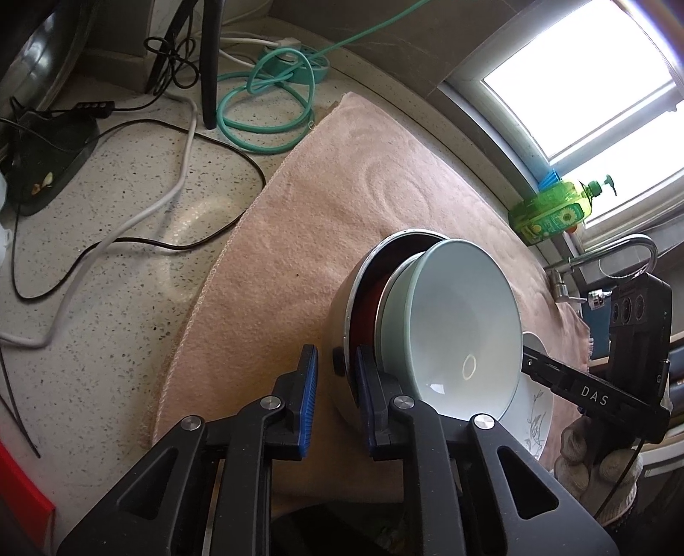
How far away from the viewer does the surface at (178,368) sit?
The surface at (178,368) sits about 12.7 cm away.
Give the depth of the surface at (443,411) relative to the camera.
12.4 cm, roughly.
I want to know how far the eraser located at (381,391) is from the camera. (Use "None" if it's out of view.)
None
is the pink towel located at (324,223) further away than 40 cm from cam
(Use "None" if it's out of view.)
No.
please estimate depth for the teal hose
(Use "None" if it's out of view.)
26.2 cm.
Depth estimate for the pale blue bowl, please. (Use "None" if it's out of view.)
Estimated at 15.3 cm.
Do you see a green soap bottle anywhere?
Yes.
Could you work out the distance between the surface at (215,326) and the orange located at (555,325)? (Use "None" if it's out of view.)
None
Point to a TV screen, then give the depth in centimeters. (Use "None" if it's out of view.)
None
